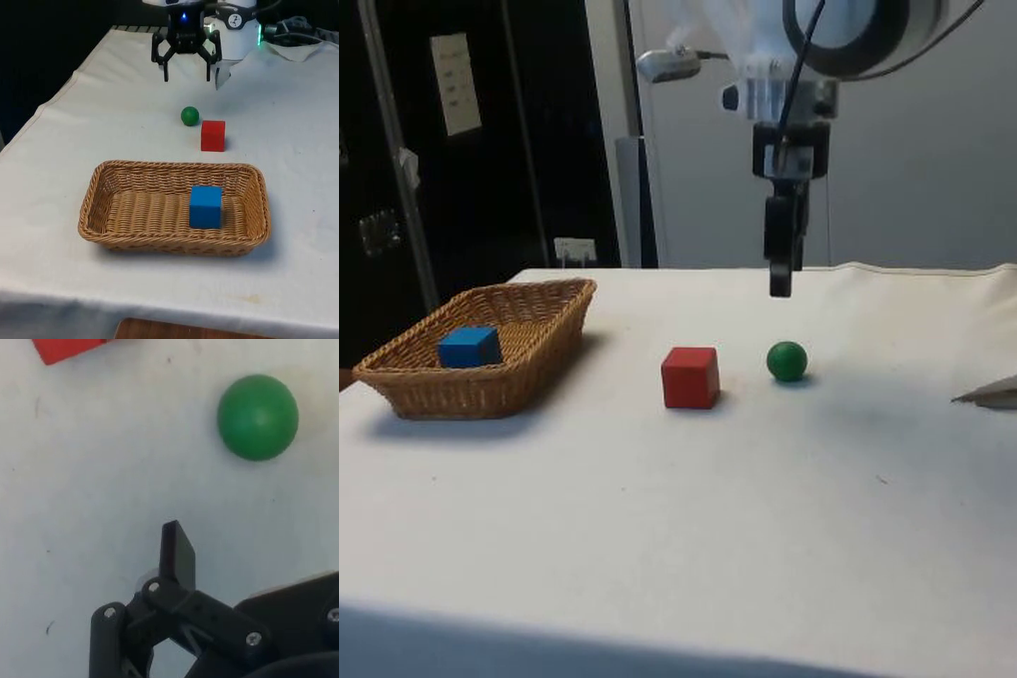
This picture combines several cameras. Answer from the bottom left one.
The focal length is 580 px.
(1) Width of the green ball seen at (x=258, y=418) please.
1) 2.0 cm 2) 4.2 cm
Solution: 2
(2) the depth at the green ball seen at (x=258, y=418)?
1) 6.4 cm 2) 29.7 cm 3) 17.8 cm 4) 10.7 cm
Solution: 2
